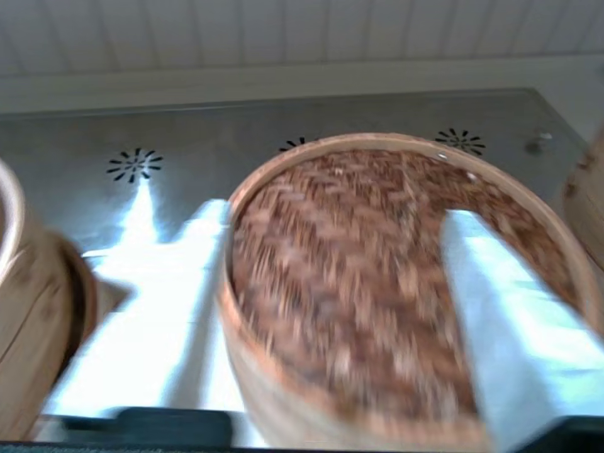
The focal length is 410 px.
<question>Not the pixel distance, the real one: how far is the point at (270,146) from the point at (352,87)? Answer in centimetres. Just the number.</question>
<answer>21.1</answer>
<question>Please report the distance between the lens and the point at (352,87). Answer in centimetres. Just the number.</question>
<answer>73.4</answer>
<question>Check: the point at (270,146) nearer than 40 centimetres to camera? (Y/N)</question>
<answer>N.</answer>
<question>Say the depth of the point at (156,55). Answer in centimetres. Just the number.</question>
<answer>68.6</answer>
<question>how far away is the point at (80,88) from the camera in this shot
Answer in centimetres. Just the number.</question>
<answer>70.9</answer>
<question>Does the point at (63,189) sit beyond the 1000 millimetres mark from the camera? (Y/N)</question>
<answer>N.</answer>
